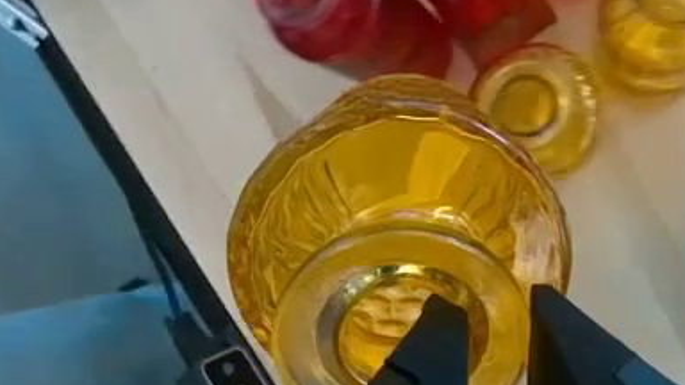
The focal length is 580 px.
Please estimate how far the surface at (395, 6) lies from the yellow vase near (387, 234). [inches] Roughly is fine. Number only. 7
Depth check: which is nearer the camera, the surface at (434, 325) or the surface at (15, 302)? surface at (434, 325)
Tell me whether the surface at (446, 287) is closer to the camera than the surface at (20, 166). Yep.
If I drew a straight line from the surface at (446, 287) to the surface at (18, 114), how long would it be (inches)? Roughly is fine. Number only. 72
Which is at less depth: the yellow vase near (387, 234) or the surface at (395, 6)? yellow vase near (387, 234)
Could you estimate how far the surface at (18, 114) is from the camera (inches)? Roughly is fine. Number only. 66
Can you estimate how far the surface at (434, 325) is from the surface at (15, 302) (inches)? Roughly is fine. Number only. 74
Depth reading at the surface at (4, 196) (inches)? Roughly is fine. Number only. 68
